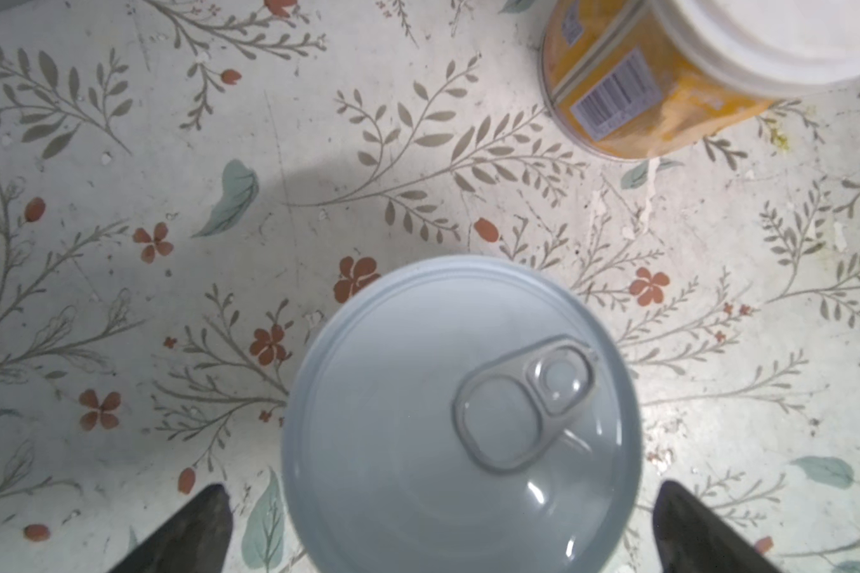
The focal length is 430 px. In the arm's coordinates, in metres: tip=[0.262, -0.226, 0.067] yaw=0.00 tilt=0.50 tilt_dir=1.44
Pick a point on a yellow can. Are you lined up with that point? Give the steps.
Yellow can: at (716, 13)
Where the gripper would land: (436, 510)
Offset right in the picture ≈ 0.051 m
Offset up in the picture ≈ 0.095 m
Picture right, in the arm's axes = (cos(yaw), sin(yaw)) = (cos(0.00), sin(0.00)) = (1.000, 0.000)
Picture up, in the arm's axes = (-sin(yaw), cos(yaw)) = (0.000, 1.000)
Move = offset right · picture right + offset up · picture up = 0.051 · (1.000, 0.000) + 0.095 · (0.000, 1.000) = (0.051, 0.095) m
Goal = tip + move = (0.262, -0.226) + (0.051, 0.095) = (0.313, -0.131) m
Length of the move = √(0.051² + 0.095²) = 0.108 m
Lined up (within 0.02 m)? 0.108 ≥ 0.02, so no
